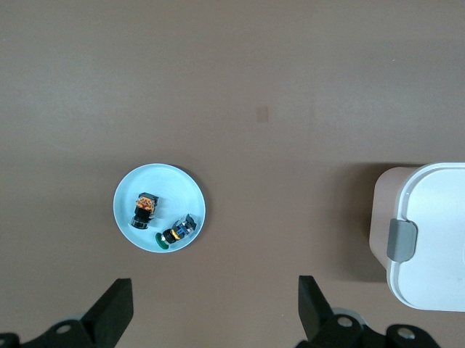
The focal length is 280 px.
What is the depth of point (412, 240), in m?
0.42
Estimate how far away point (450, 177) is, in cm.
39.9
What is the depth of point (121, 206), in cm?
57.4
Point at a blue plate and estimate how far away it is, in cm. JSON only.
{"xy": [128, 218], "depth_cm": 58.1}
